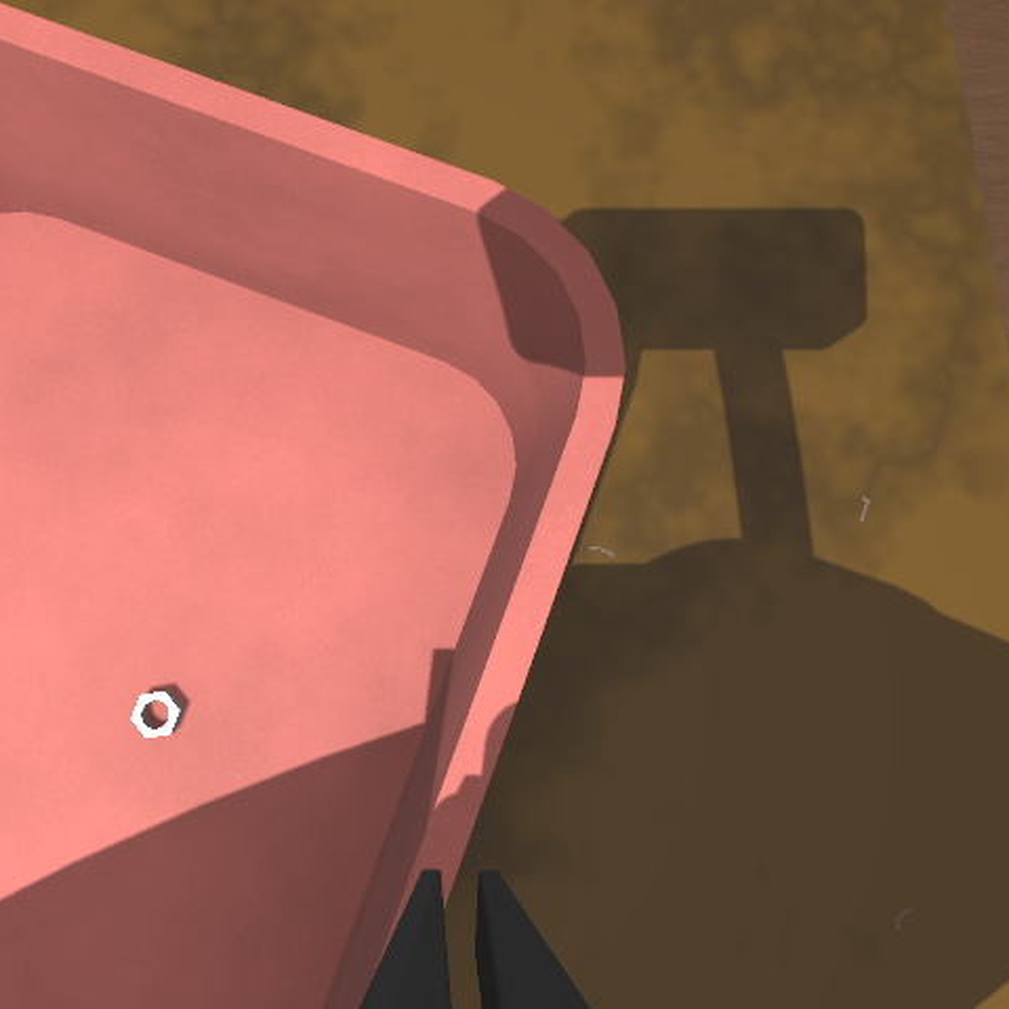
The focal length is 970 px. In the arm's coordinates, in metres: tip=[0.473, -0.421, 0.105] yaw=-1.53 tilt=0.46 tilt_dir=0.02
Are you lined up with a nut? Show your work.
Nut: at (143, 722)
Where the gripper would land: (445, 876)
Gap right in the image ≈ -0.062 m
Gap up in the image ≈ 0.019 m
Image right, in the arm's axes = (cos(yaw), sin(yaw)) = (cos(-1.53), sin(-1.53)) = (0.041, -0.999)
Image up, in the arm's axes = (-sin(yaw), cos(yaw)) = (0.999, 0.041)
Move = gap right × image right + gap up × image up = -0.062 × (0.041, -0.999) + 0.019 × (0.999, 0.041) = (0.016, 0.063) m
Goal = tip + move = (0.473, -0.421) + (0.016, 0.063) = (0.489, -0.358) m
Length of the move = √(0.016² + 0.063²) = 0.065 m
Lined up (within 0.02 m)? 0.065 ≥ 0.02, so no
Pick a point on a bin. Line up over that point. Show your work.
Bin: at (99, 503)
Where the gripper would land: (445, 876)
Gap right in the image ≈ -0.077 m
Gap up in the image ≈ 0.070 m
Image right, in the arm's axes = (cos(yaw), sin(yaw)) = (cos(-1.53), sin(-1.53)) = (0.041, -0.999)
Image up, in the arm's axes = (-sin(yaw), cos(yaw)) = (0.999, 0.041)
Move = gap right × image right + gap up × image up = -0.077 × (0.041, -0.999) + 0.070 × (0.999, 0.041) = (0.067, 0.080) m
Goal = tip + move = (0.473, -0.421) + (0.067, 0.080) = (0.540, -0.341) m
Length of the move = √(0.067² + 0.080²) = 0.104 m
Lined up already (within 0.02 m)? 0.104 ≥ 0.02, so no
